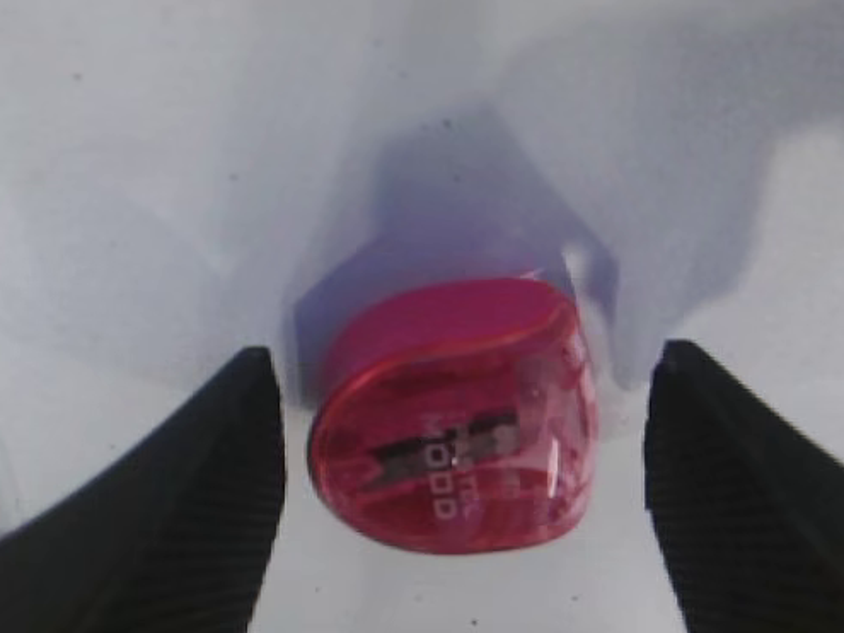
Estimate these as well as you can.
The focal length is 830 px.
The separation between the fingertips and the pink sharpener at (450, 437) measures 0.01 m.
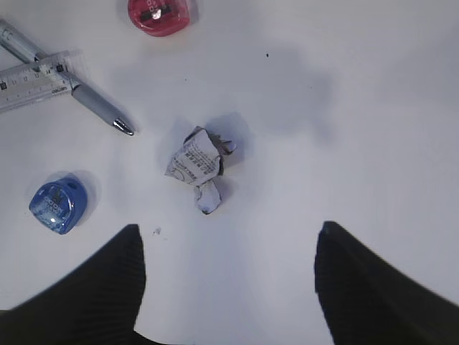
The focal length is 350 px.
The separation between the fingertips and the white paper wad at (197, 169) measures 0.14 m.
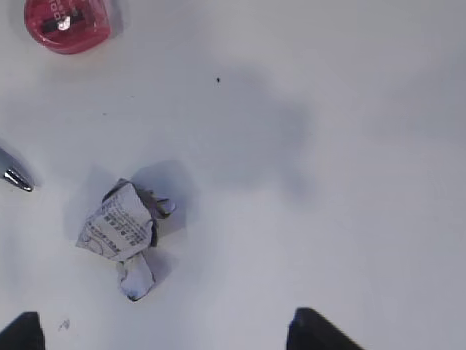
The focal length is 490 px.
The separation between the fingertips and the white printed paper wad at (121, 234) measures 0.14 m.
